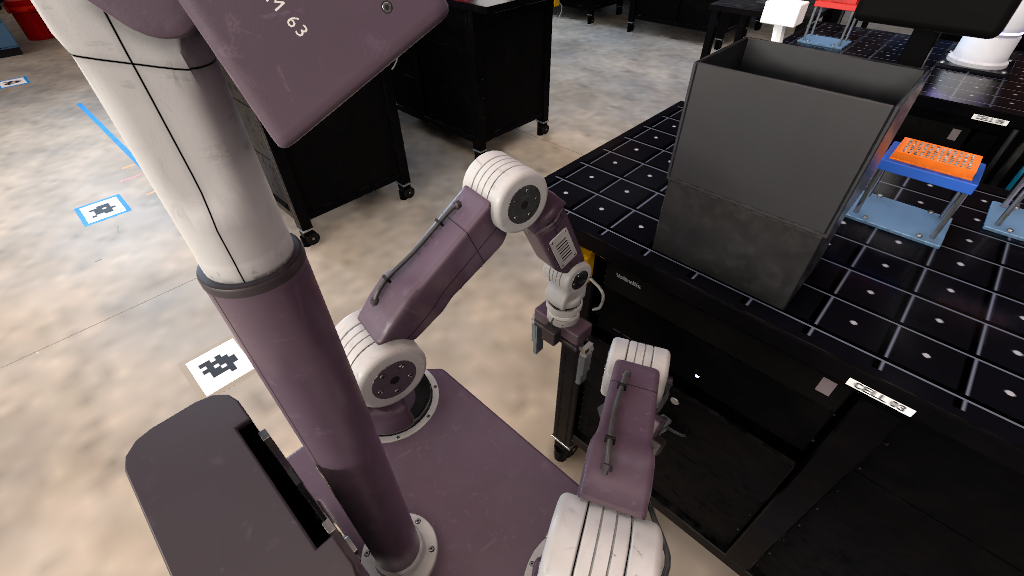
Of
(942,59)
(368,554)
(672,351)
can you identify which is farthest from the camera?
(942,59)

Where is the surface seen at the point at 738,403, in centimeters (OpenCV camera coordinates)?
(46.7, 23.8, 94.6)

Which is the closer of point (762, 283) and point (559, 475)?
point (559, 475)

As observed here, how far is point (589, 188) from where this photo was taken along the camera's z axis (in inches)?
41.90

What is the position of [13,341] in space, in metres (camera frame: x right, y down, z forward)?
(-2.252, 0.242, 2.073)

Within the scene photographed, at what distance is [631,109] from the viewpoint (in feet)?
12.977

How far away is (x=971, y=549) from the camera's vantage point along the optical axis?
29.72 inches

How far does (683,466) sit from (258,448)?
106.1cm

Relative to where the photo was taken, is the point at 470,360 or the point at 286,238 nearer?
the point at 286,238

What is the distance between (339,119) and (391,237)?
2.184 feet

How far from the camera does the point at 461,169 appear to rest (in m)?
3.205

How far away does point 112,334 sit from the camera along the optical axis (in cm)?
209.7

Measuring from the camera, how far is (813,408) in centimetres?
82.6

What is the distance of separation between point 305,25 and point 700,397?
1228mm

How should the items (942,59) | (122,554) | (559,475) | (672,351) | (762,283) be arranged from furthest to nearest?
(942,59) → (122,554) → (672,351) → (762,283) → (559,475)

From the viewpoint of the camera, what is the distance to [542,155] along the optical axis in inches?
131.70

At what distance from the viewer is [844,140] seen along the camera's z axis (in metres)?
0.588

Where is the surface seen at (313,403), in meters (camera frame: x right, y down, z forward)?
(-0.127, 0.074, 0.294)

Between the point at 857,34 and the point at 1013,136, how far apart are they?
3.009 feet

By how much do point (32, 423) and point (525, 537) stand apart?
7.290 ft

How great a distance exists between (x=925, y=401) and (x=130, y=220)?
364.3cm

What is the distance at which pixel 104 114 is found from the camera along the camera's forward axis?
13.173ft

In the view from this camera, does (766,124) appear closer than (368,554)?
No
